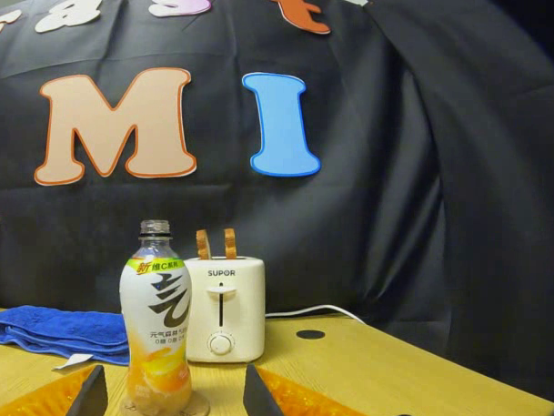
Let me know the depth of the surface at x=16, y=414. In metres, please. Around 0.046 m
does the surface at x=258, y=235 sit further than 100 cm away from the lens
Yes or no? No
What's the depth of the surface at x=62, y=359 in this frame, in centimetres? Around 27.7 cm
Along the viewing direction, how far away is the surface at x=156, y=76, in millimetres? Around 677 mm
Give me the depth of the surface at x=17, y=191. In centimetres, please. Around 54.5 cm
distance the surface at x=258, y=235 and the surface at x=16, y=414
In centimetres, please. Around 69.8 cm
